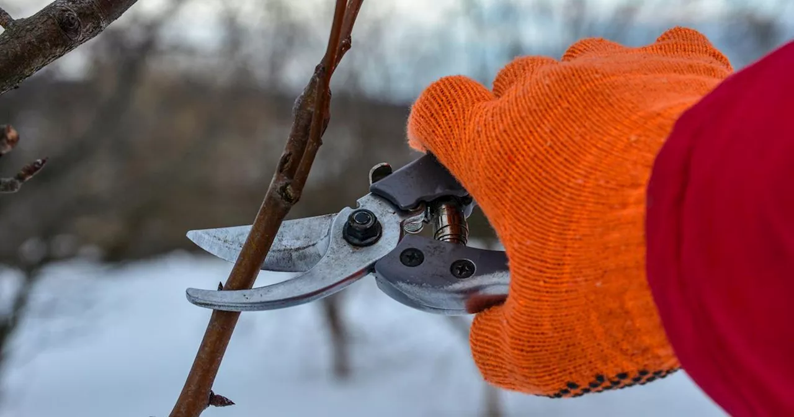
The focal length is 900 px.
- Camera distance of the pruning shears?
Options: 15.3 cm | 23.2 cm | 10.1 cm | 35.2 cm
- 35.2 cm
- the depth at pixel (x=715, y=291)?
Options: 24.3 cm | 13.1 cm
- 24.3 cm
- Estimate how far from the lens the orange knit glove is.
Options: 59.7 cm | 28.5 cm
- 28.5 cm
- How far away does pixel (x=213, y=240) sit from the point where this was shot?
Options: 68.5 cm | 35.4 cm | 132.6 cm | 18.3 cm
- 35.4 cm
- please estimate depth for pixel (x=411, y=282)
Options: 33.7 cm | 155.4 cm | 72.4 cm | 15.7 cm
- 33.7 cm
